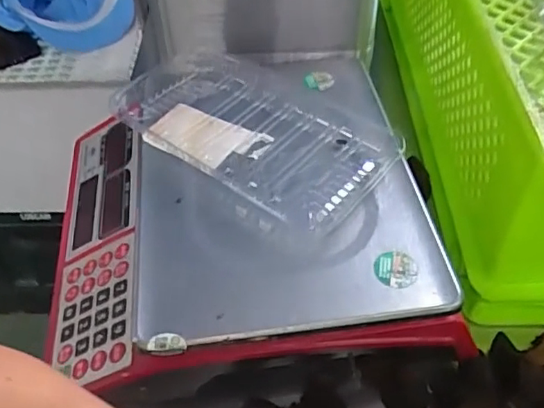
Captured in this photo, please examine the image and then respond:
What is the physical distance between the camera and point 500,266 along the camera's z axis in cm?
43.3

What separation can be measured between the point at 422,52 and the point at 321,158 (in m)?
0.23

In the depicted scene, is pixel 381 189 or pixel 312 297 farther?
pixel 381 189

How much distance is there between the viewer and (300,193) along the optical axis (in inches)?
16.82

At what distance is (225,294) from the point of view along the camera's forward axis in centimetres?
37.1

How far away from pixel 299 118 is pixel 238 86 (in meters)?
0.07

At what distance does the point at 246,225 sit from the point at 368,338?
0.387 ft

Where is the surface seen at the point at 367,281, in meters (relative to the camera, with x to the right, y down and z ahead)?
(0.065, 0.052, 0.375)

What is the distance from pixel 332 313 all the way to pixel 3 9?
0.67m

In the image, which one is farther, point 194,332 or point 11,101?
point 11,101

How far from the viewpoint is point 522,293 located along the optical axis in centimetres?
44.0

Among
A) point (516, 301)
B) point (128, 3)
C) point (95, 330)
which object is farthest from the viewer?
point (128, 3)

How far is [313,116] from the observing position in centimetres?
46.8

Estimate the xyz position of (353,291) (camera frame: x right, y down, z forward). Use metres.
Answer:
(0.054, 0.059, 0.370)

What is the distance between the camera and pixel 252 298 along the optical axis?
37.1 cm

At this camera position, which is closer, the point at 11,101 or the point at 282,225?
the point at 282,225

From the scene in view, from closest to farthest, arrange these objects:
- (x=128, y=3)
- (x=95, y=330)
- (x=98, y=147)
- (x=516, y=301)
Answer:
(x=95, y=330), (x=516, y=301), (x=98, y=147), (x=128, y=3)

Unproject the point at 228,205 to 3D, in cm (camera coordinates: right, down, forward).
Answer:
(-3.3, 0.1, 41.7)

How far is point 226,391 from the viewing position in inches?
17.79

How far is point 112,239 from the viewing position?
1.475 feet

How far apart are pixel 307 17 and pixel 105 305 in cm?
31.7

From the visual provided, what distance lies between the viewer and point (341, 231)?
40.0 cm

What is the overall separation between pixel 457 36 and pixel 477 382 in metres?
0.30
